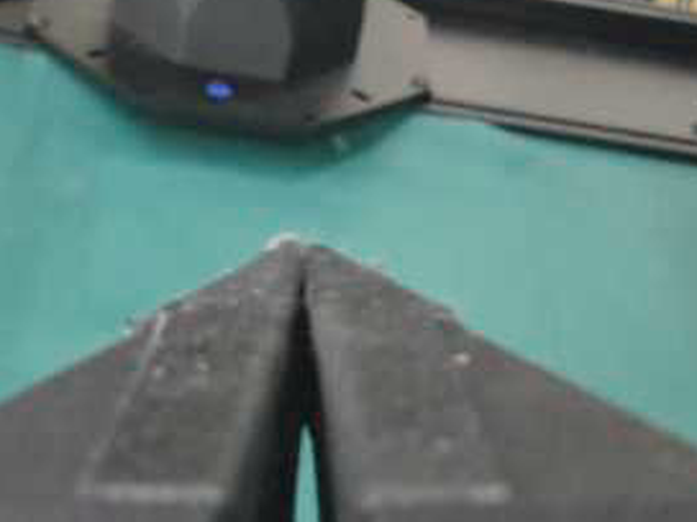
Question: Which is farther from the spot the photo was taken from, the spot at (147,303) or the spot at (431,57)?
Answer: spot at (431,57)

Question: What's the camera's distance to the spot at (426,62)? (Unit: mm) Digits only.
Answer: 823

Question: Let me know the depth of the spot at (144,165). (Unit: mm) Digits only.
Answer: 719

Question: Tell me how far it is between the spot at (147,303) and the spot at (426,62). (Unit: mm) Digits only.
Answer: 249

